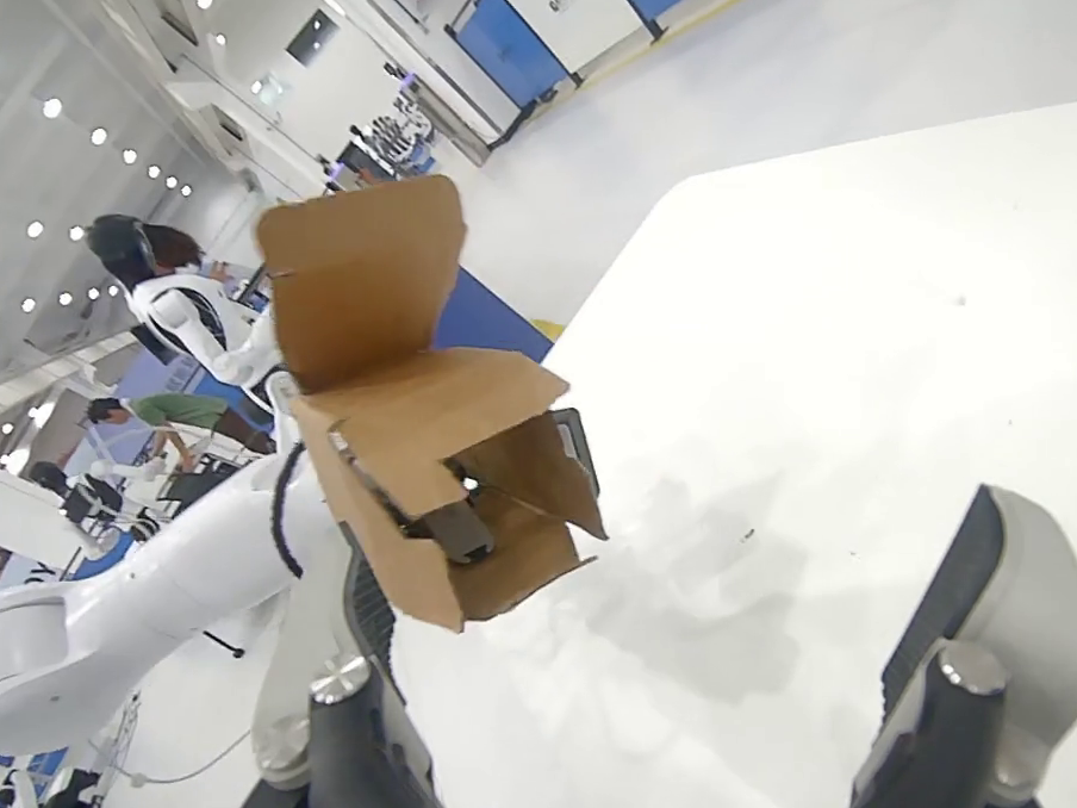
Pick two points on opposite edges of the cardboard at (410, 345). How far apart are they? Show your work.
Actual size: about 16.8 cm
Opposite edges: (353, 192), (509, 608)
Size in pixels = sqrt((509 - 353)^2 + (608 - 192)^2) = 444 px
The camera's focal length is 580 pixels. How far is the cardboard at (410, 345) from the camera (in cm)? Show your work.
Depth = focal length * actual size / size in pixels = 580 * 16.8 / 444 = 21.9 cm
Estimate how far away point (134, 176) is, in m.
5.129
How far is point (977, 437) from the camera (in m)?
0.323
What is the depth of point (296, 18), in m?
5.215
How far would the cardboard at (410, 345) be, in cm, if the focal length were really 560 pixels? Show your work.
Depth = focal length * actual size / size in pixels = 560 * 16.8 / 444 = 21.2 cm
